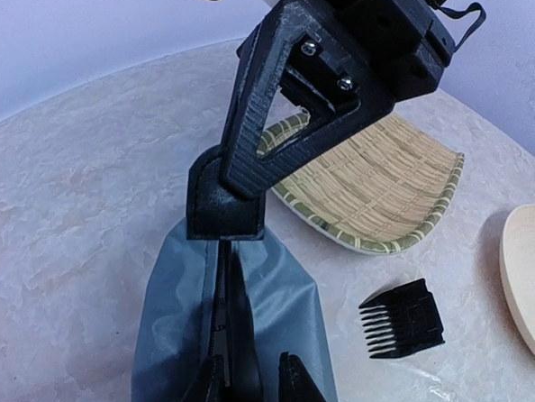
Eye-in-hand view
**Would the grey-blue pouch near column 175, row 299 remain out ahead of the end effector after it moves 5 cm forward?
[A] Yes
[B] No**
[B]

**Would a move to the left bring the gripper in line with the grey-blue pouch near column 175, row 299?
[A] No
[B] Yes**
[B]

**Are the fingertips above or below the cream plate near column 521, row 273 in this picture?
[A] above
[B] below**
[B]

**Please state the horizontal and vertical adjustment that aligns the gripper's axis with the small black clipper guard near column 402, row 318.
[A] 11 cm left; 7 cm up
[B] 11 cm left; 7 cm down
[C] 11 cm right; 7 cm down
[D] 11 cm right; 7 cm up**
[C]

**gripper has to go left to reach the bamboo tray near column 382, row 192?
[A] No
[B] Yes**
[A]

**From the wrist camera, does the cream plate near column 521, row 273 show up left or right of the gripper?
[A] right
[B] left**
[A]

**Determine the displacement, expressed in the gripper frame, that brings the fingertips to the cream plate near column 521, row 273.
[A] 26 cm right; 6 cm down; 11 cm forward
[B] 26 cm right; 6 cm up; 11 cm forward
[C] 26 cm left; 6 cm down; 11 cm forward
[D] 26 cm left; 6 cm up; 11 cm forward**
[A]

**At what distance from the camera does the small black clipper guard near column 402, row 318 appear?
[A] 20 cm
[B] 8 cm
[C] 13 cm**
[A]

